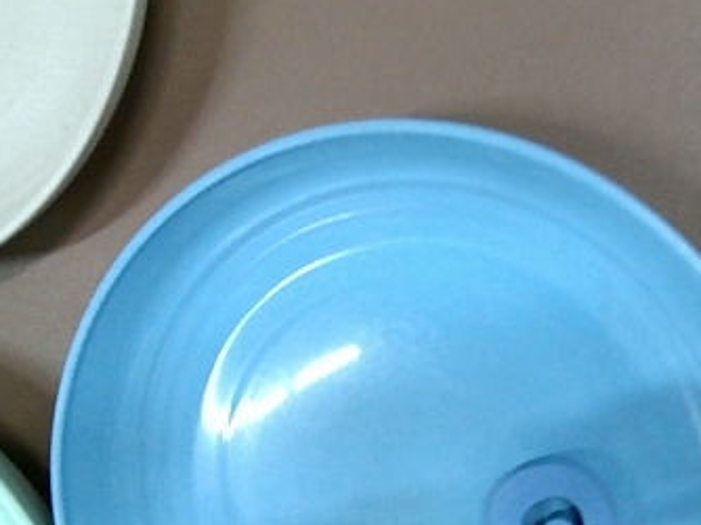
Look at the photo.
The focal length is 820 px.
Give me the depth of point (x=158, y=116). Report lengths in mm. 243 mm.
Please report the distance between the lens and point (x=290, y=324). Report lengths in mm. 228 mm.
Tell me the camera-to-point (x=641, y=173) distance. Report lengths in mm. 197 mm.
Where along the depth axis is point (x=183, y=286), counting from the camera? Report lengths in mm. 228 mm.
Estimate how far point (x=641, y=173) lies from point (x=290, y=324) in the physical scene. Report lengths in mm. 102 mm.
